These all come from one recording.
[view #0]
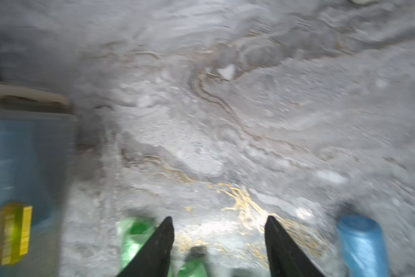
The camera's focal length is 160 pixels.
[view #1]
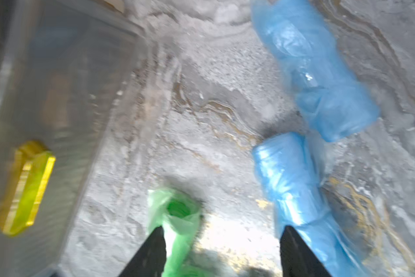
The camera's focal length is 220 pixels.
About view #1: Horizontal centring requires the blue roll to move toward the left.
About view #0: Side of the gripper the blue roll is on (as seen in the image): right
